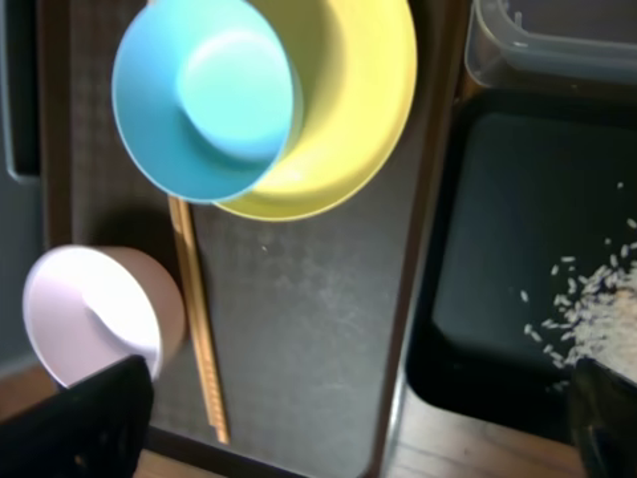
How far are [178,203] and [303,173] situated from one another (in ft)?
0.34

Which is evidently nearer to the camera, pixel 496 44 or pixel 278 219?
pixel 496 44

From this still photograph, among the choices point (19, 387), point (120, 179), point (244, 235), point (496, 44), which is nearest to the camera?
point (496, 44)

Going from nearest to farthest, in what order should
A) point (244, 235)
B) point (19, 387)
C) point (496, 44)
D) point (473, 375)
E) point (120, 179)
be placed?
point (496, 44) < point (473, 375) < point (244, 235) < point (120, 179) < point (19, 387)

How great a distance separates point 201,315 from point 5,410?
10.61 inches

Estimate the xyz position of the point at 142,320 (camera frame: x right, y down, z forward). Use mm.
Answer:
(-143, 67, 364)

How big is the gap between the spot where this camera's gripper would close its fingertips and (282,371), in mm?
248

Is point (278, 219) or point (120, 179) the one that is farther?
point (120, 179)

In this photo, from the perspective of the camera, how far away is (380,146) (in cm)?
26.3

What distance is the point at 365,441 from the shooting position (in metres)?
0.32

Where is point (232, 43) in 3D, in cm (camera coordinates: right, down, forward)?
(-5.6, -13.0, 28.9)

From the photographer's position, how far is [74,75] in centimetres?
34.0

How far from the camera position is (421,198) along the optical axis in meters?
0.27

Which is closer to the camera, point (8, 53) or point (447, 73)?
point (447, 73)

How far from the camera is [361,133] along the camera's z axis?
0.883 feet

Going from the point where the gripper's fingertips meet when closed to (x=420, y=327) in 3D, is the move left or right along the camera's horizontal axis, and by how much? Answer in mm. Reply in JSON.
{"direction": "right", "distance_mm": 60}

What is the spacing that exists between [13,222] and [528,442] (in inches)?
16.22

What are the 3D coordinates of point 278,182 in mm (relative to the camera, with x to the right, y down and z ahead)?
(-27, -39, 298)

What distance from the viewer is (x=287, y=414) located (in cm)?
33.7

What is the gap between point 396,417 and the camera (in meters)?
0.31

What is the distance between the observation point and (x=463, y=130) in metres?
0.25

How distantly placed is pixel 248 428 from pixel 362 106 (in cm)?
26.3

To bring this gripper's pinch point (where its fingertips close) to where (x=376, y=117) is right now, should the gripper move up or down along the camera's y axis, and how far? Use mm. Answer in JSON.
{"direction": "up", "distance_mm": 109}

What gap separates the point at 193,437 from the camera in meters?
0.37

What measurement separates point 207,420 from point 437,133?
0.950ft

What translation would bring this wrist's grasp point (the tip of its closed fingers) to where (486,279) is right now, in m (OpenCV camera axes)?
(0.100, -0.008, 0.173)

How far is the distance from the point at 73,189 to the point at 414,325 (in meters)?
0.29
